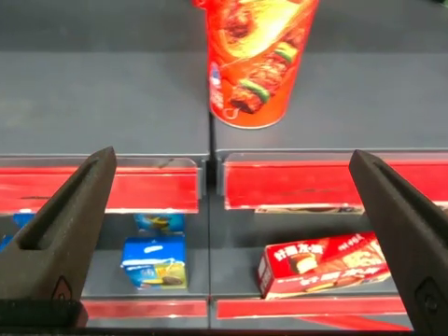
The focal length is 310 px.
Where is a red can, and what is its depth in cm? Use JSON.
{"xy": [257, 28], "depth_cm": 19.4}
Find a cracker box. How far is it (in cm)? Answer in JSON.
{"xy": [306, 266], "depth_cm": 49.8}
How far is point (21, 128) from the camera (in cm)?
25.2
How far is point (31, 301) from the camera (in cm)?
6.1
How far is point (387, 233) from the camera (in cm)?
9.6
